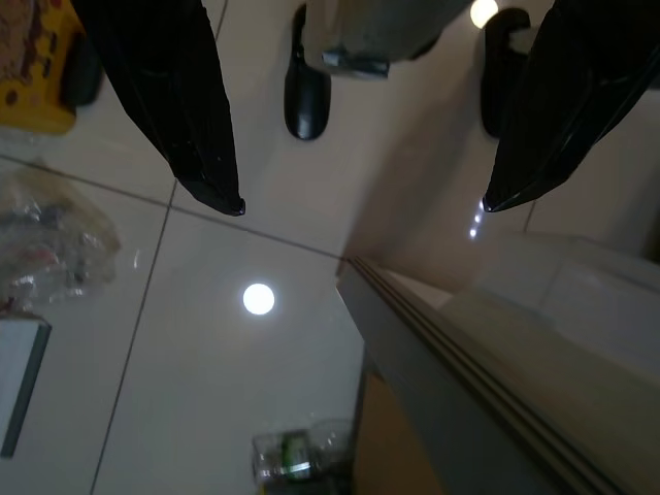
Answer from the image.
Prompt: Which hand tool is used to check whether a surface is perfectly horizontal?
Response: A spirit level

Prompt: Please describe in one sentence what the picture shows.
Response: Two black gripper fingers extend over a dimly lit floor of glossy pale tiles, with a yellow patterned item and clear plastic on the left and a grey edged panel on the lower right.

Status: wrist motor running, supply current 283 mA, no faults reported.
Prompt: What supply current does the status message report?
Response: The reported supply current is 283 mA.

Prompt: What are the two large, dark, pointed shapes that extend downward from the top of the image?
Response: The gripper's fingers

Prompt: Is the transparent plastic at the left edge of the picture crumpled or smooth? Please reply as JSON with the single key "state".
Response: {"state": "crumpled"}

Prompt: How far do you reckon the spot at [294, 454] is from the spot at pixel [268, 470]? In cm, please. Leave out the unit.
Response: 5.1

